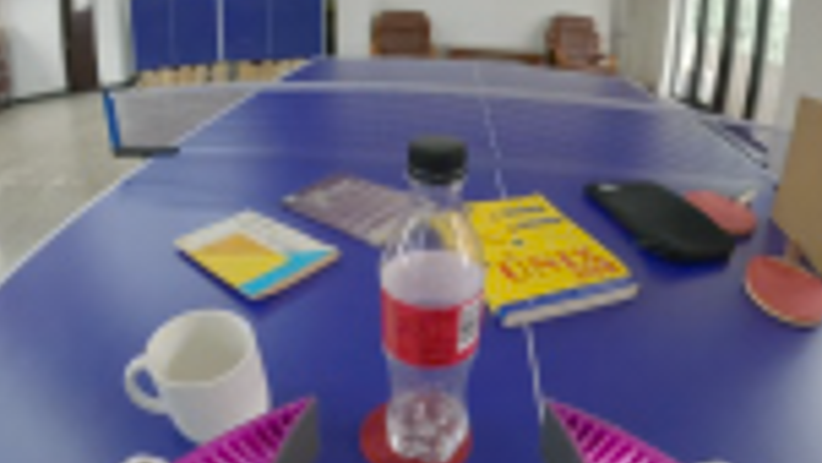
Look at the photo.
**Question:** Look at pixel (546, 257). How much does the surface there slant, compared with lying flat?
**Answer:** Approximately 2 deg.

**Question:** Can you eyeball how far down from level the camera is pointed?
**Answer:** Approximately 28 deg.

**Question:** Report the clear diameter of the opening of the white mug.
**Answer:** Approximately 7.8 cm.

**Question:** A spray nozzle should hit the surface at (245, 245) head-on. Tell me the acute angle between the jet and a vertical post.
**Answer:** Approximately 1 deg.

